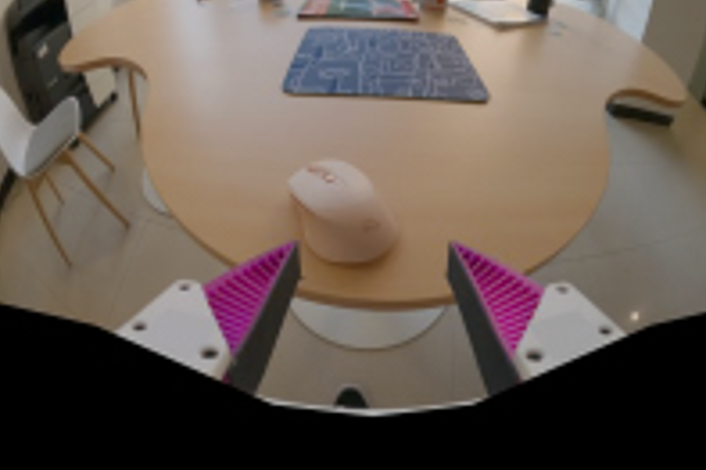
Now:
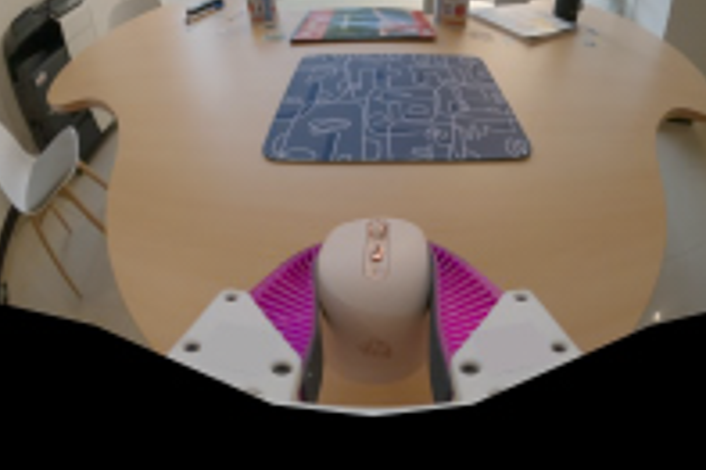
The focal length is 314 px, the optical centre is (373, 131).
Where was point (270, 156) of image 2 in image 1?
[288, 90]
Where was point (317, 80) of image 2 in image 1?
[321, 44]
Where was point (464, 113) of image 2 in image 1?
[437, 70]
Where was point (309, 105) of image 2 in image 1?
[317, 59]
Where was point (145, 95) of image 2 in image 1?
[168, 52]
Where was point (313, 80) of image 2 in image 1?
[318, 44]
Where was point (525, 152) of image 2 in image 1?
[483, 98]
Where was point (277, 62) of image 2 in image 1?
[286, 31]
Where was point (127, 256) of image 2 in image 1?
[163, 161]
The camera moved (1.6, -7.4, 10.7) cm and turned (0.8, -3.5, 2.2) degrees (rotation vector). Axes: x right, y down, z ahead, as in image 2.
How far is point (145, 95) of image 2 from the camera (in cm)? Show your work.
In image 1: (168, 52)
Lens distortion: too large to triangulate
Estimated depth ≈ 44.9 cm
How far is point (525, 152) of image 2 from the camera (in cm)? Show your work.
In image 1: (483, 98)
Lens distortion: too large to triangulate
Estimated depth ≈ 32.6 cm
